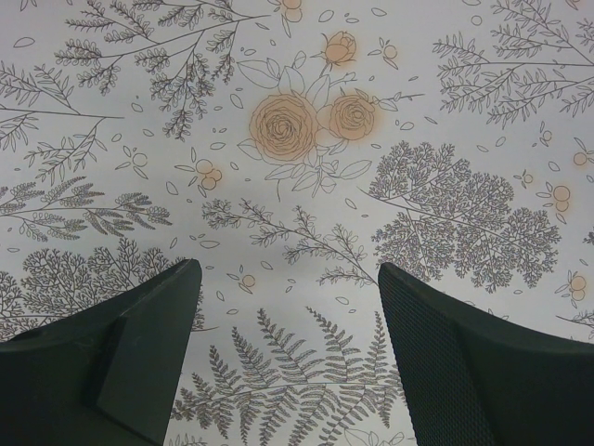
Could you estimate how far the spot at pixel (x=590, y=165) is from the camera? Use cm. 22.5 cm
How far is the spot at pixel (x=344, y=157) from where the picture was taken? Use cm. 21.5 cm
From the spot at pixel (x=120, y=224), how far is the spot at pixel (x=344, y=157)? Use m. 0.137 m
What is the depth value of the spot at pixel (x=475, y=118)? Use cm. 21.8 cm
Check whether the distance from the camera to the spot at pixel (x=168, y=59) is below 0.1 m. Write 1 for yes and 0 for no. 0
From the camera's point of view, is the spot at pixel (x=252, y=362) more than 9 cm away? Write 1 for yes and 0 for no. 1
